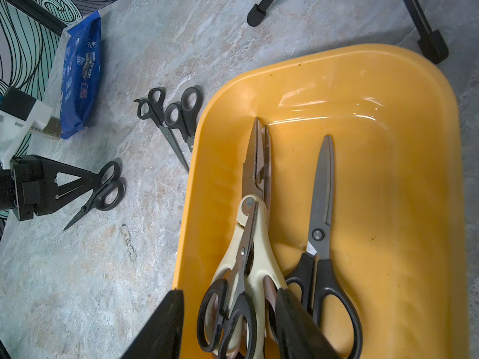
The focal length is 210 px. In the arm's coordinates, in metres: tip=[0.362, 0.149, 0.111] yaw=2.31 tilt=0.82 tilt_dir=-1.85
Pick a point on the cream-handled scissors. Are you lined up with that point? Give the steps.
Cream-handled scissors: at (258, 255)
Spot straight below the gripper: (274, 273)
Gap right in the picture: about -0.013 m
Gap up in the picture: about 0.011 m
Picture right, in the arm's axes = (cos(yaw), sin(yaw)) = (cos(2.31), sin(2.31)) = (-0.674, 0.739)
Picture up, in the arm's axes = (-sin(yaw), cos(yaw)) = (-0.739, -0.674)
Move = gap right * picture right + gap up * picture up = -0.013 * (-0.674, 0.739) + 0.011 * (-0.739, -0.674) = (0.001, -0.017) m
Target = tip + move = (0.362, 0.149) + (0.001, -0.017) = (0.363, 0.132) m
Length of the move = sqrt(0.001^2 + (-0.017)^2) = 0.017 m
Lined up (within 0.02 m)? 0.017 < 0.02, so yes
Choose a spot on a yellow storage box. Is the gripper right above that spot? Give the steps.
Yellow storage box: at (403, 190)
Spot straight below the gripper: (274, 273)
Gap right in the picture: about 0.086 m
Gap up in the picture: about 0.056 m
Picture right, in the arm's axes = (cos(yaw), sin(yaw)) = (cos(2.31), sin(2.31)) = (-0.674, 0.739)
Picture up, in the arm's axes = (-sin(yaw), cos(yaw)) = (-0.739, -0.674)
Move = gap right * picture right + gap up * picture up = 0.086 * (-0.674, 0.739) + 0.056 * (-0.739, -0.674) = (-0.099, 0.026) m
Target = tip + move = (0.362, 0.149) + (-0.099, 0.026) = (0.263, 0.175) m
Length of the move = sqrt((-0.099)^2 + 0.026^2) = 0.102 m
Lined up (within 0.02 m)? 0.102 >= 0.02, so no
